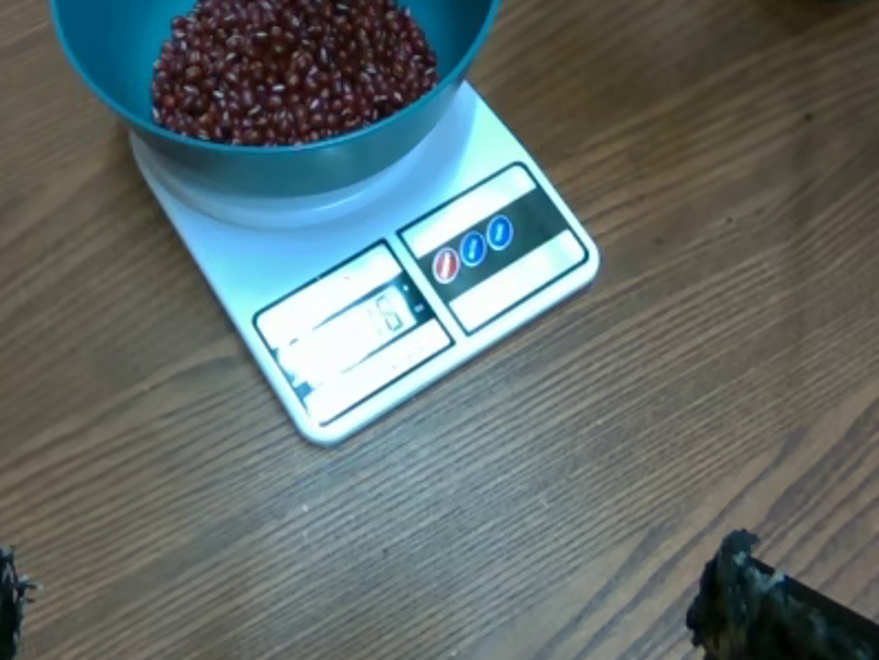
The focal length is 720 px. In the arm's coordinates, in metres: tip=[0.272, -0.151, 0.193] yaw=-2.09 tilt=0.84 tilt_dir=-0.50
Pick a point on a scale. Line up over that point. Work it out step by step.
Scale: pixel (381, 275)
Going straight down, the gripper lands at: (372, 608)
Gap right in the picture ≈ 0.003 m
Gap up in the picture ≈ 0.133 m
Picture right, in the arm's axes = (cos(yaw), sin(yaw)) = (cos(-2.09), sin(-2.09)) = (-0.496, -0.868)
Picture up, in the arm's axes = (-sin(yaw), cos(yaw)) = (0.868, -0.496)
Move = gap right × picture right + gap up × picture up = 0.003 × (-0.496, -0.868) + 0.133 × (0.868, -0.496) = (0.114, -0.069) m
Goal = tip + move = (0.272, -0.151) + (0.114, -0.069) = (0.386, -0.220) m
Distance to move = √(0.114² + (-0.069)²) = 0.133 m
Lined up to begin with (within 0.02 m)? 0.133 ≥ 0.02, so no
